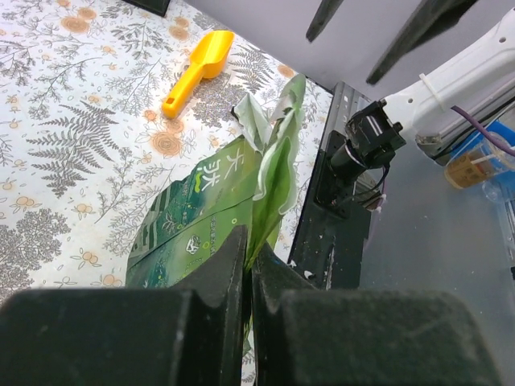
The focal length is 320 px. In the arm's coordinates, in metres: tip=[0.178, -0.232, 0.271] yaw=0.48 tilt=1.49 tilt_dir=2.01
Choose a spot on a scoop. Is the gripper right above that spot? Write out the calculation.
Scoop: pixel (197, 71)
Going straight down, the gripper lands at: (157, 334)
Error right in the picture ~ -0.011 m, after correcting for the viewing angle (in raw pixels, the point is right of the landing spot)
Error up in the picture ~ 0.395 m
Picture right, in the arm's axes = (cos(yaw), sin(yaw)) = (cos(0.48), sin(0.48)) = (0.887, 0.462)
Picture up, in the arm's axes = (-sin(yaw), cos(yaw)) = (-0.462, 0.887)
Move = error right * picture right + error up * picture up = -0.011 * (0.887, 0.462) + 0.395 * (-0.462, 0.887) = (-0.192, 0.345) m
New position = tip + move = (0.178, -0.232) + (-0.192, 0.345) = (-0.014, 0.113) m
Length of the move = sqrt((-0.192)**2 + 0.345**2) = 0.395 m
Lined up (within 0.02 m)? 0.395 >= 0.02, so no
